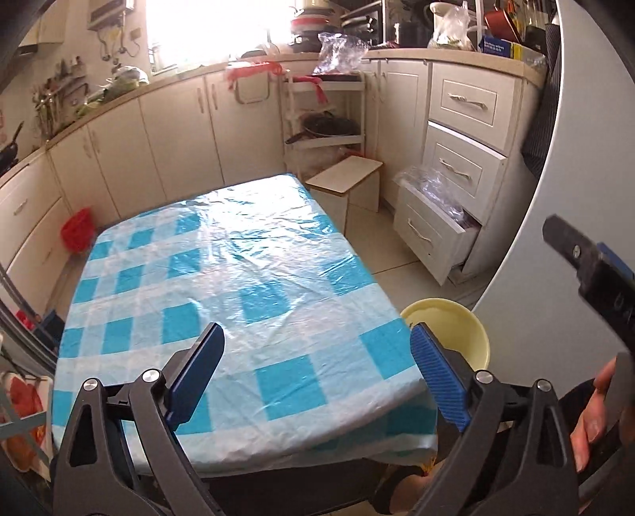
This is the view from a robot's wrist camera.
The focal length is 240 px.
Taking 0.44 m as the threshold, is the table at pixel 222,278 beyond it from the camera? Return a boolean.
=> false
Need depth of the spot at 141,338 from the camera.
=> 0.238 m
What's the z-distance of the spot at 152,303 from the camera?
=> 0.278 m
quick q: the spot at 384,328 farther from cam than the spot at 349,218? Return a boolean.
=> false
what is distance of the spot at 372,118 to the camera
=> 0.985 m
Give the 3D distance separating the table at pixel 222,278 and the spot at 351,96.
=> 1.174 m
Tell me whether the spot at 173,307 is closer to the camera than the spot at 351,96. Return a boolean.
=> true
